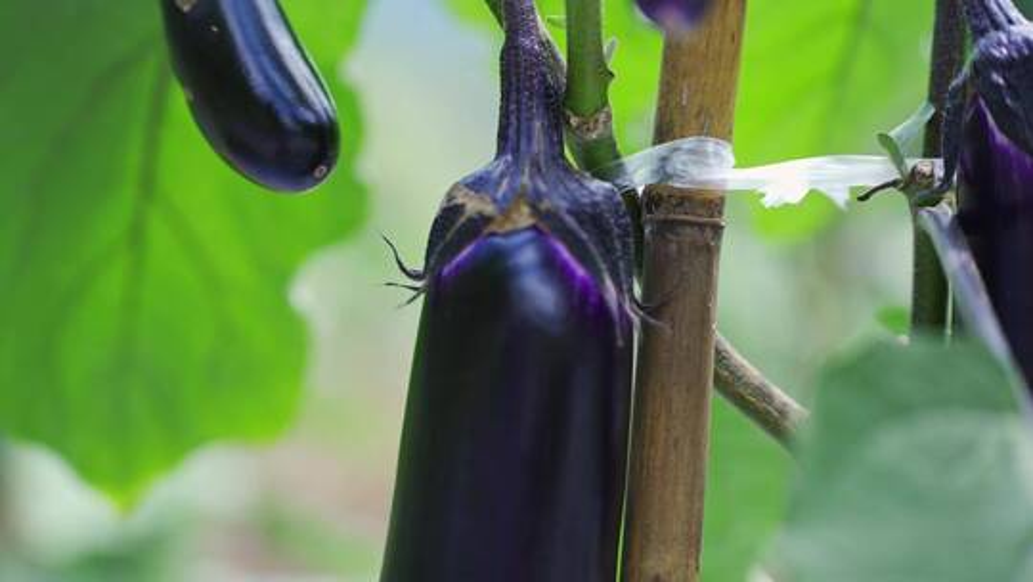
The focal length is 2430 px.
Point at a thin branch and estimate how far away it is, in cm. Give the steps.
Location: (756, 395)
Edge pixels: (718, 355), (794, 433)
Span in the image = √((794 − 718)² + (433 − 355)²) = 109 px
True span ≈ 2.2 cm
Distance from the camera = focal length × true span ÷ span in the image = 2430 × 2.2 ÷ 109 = 49.0 cm
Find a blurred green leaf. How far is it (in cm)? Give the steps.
Location: (907, 138)
Edge pixels: (894, 163), (928, 102)
Span in the image = √((928 − 894)² + (163 − 102)²) = 70 px
True span ≈ 1.4 cm
Distance from the camera = focal length × true span ÷ span in the image = 2430 × 1.4 ÷ 70 = 48.6 cm
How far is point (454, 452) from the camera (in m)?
0.435
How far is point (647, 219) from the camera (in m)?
0.477
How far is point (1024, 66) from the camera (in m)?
0.447
